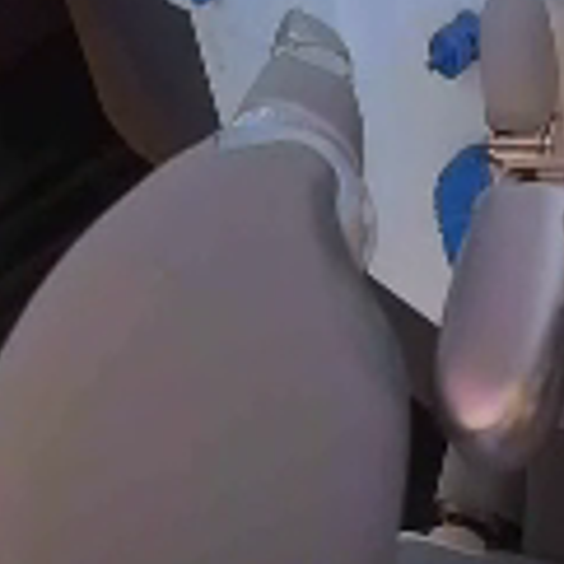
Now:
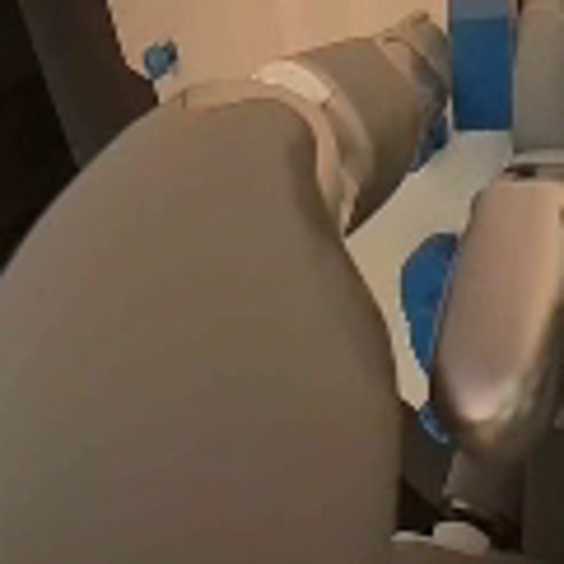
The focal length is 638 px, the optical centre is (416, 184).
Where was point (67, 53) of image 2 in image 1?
out of view
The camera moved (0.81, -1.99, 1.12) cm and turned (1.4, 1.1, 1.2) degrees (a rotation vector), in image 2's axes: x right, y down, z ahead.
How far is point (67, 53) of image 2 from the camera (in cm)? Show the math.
Same point in image 1: out of view, so can't triangulate
Depth ≈ 42.8 cm
